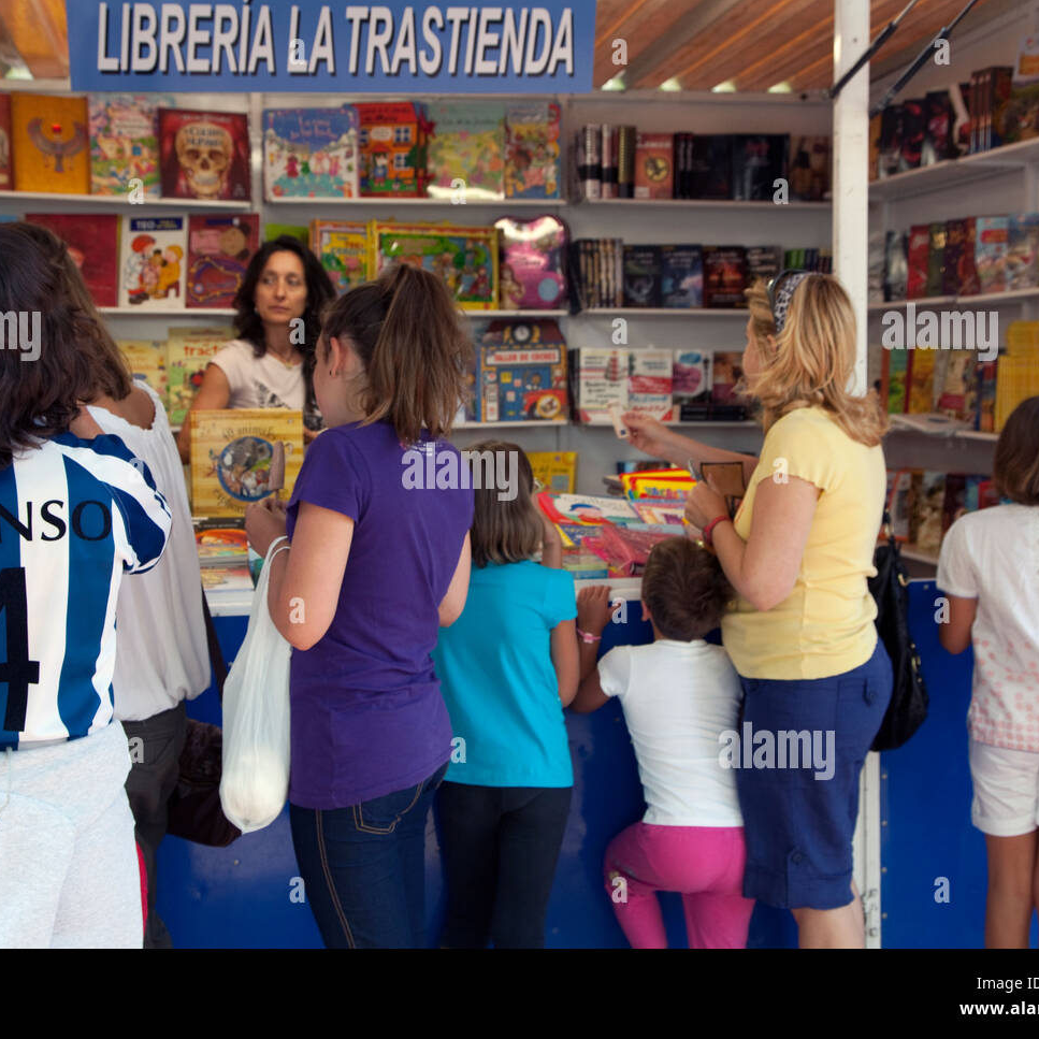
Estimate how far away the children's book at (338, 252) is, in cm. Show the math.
Edge pixels: (341, 221), (341, 293)
Real span ≈ 30.6 cm
Span in pixels = 293 - 221 = 72 px
Focal length ≈ 1140 px
Depth = focal length · real span / span in pixels = 1140 · 30.6 / 72 = 484.5 cm
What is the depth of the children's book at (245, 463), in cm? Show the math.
Edge pixels: (190, 463), (302, 463)
Real span ≈ 25.4 cm
Span in pixels = 302 - 190 = 112 px
Depth = focal length · real span / span in pixels = 1140 · 25.4 / 112 = 258.5 cm
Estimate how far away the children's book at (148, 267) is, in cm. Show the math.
Edge pixels: (152, 216), (152, 309)
Real span ≈ 39.1 cm
Span in pixels = 309 - 216 = 93 px
Depth = focal length · real span / span in pixels = 1140 · 39.1 / 93 = 479.3 cm
